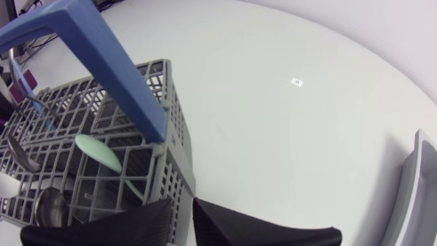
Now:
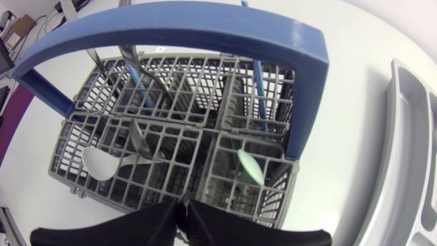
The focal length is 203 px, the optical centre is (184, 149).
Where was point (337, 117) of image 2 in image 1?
[343, 195]
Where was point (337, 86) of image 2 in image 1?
[351, 155]
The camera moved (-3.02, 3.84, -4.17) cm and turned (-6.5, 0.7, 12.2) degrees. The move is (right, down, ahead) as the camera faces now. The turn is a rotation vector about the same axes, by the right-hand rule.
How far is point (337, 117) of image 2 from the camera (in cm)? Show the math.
In image 1: (343, 195)
Lens distortion: too large to triangulate
Estimated depth ~ 22.4 cm
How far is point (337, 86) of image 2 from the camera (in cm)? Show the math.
In image 1: (351, 155)
Lens distortion: too large to triangulate
Estimated depth ~ 23.6 cm
